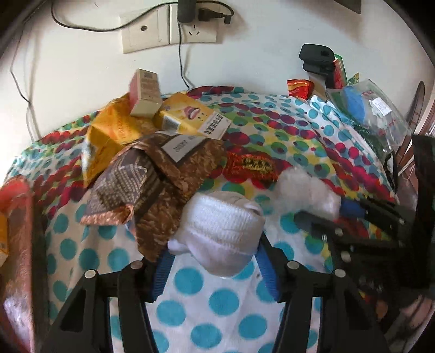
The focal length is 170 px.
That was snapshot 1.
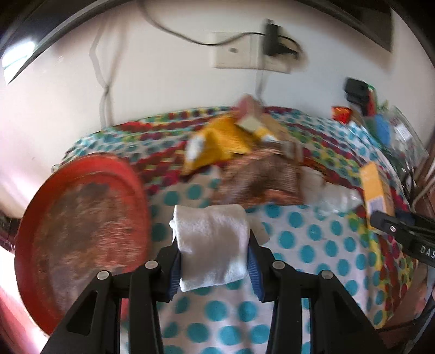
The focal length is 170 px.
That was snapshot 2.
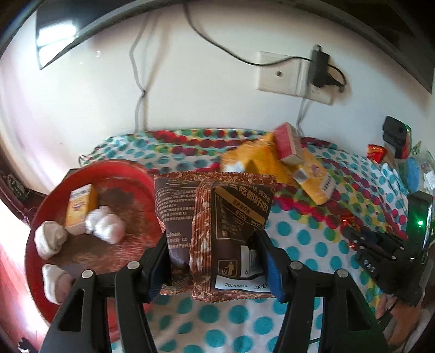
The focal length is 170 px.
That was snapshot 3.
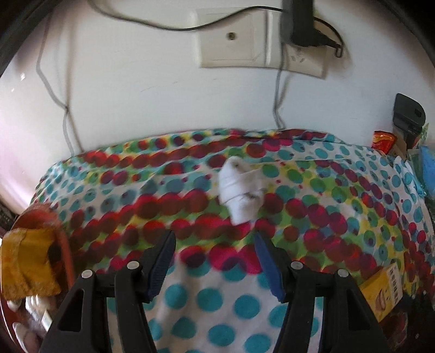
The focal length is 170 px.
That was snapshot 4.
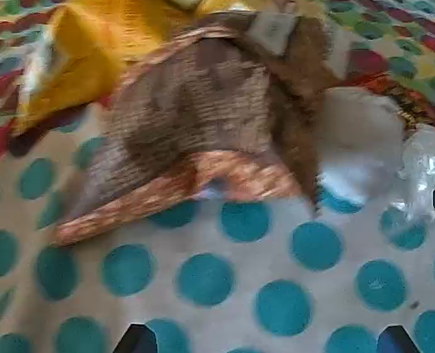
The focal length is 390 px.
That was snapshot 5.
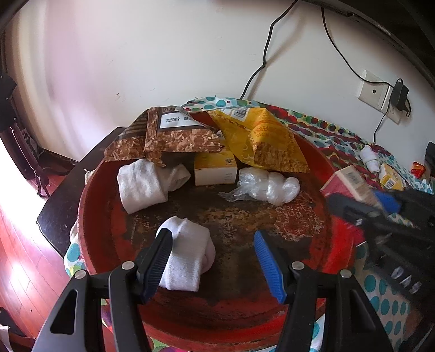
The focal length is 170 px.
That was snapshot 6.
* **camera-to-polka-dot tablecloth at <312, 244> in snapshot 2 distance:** 18.1 cm
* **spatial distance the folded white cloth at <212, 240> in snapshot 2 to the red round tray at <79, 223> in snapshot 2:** 24.2 cm
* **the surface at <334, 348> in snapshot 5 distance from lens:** 13.7 cm
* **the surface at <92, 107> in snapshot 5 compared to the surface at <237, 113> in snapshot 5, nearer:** The surface at <237, 113> in snapshot 5
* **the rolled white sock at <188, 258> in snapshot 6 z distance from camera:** 11.2 cm
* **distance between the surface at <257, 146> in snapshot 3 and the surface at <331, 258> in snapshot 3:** 20.0 cm
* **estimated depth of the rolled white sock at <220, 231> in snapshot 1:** 8.6 cm
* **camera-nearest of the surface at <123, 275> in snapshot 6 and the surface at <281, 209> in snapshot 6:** The surface at <123, 275> in snapshot 6
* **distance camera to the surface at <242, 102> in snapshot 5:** 12.0 cm
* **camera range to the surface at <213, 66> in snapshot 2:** 28.8 cm
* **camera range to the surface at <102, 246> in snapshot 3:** 20.3 cm
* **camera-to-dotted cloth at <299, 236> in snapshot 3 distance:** 21.2 cm
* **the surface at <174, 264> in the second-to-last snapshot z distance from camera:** 16.1 cm
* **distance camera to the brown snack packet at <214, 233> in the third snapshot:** 7.9 cm
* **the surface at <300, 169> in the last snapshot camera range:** 19.8 cm
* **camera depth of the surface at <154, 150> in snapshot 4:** 25.2 cm
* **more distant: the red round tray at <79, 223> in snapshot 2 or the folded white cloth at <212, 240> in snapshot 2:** The red round tray
